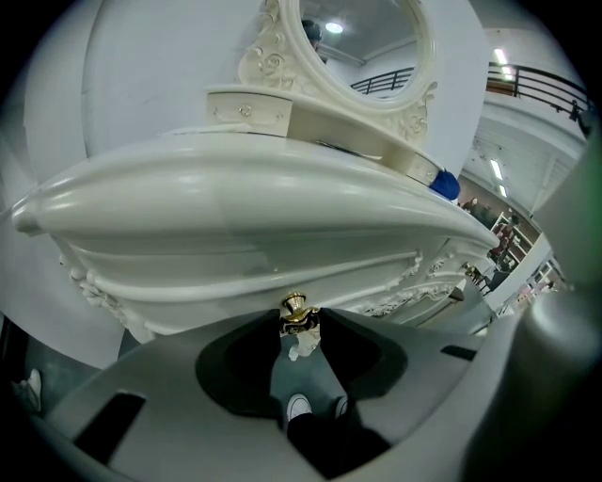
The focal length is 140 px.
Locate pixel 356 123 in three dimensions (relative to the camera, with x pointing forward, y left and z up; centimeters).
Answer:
(28.1, -13.9, 29.3)

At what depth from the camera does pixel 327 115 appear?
27.0 cm

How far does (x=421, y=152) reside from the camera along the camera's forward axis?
0.31 m

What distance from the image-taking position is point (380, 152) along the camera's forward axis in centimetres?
38.8

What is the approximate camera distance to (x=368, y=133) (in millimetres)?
334

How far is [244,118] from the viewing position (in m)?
0.21

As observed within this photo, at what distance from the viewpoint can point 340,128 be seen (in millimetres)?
330

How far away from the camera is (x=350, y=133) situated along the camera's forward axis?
0.34 metres

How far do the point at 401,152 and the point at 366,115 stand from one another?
0.529 ft

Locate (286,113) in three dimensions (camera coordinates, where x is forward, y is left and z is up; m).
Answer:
(0.228, 0.027, 0.257)

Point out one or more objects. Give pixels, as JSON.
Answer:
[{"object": "gold knob", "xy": [296, 305]}]

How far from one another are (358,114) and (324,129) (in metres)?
0.12

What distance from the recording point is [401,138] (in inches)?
11.37
